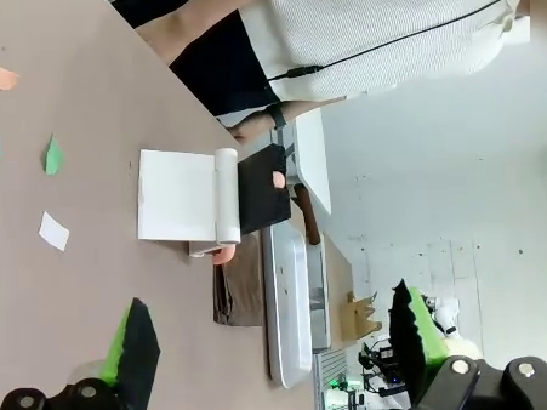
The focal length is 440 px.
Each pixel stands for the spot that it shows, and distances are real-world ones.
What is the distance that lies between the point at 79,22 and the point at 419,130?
11.641 ft

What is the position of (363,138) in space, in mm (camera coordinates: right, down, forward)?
(799, -584, 3803)

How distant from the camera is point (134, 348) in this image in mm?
121

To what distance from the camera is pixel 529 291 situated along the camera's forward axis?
3525 mm

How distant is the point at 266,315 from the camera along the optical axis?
841 mm

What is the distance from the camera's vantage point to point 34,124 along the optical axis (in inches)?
12.50

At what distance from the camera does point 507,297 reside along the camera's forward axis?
141.87 inches

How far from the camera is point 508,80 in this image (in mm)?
2851

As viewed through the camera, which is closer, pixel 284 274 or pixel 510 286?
pixel 284 274

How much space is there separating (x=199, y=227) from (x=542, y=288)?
158.32 inches

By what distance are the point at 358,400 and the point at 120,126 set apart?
91.40 inches

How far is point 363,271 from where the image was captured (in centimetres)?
425.5

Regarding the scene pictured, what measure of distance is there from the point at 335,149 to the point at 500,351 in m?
2.446

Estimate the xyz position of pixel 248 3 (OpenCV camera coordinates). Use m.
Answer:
(-0.042, -0.342, 0.688)

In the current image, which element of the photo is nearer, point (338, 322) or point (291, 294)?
point (291, 294)

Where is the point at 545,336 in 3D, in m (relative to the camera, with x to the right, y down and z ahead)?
(2.482, 1.211, 3.354)

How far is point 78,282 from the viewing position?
35.1cm

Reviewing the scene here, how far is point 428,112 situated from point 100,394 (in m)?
3.576

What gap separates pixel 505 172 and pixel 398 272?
143.9cm

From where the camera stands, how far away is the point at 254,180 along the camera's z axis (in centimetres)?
47.9

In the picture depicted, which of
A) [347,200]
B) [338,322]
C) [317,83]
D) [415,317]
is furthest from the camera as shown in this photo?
[347,200]

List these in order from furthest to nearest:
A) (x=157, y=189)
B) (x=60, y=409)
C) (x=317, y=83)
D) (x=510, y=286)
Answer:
(x=510, y=286)
(x=317, y=83)
(x=157, y=189)
(x=60, y=409)

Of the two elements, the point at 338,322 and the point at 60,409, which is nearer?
the point at 60,409
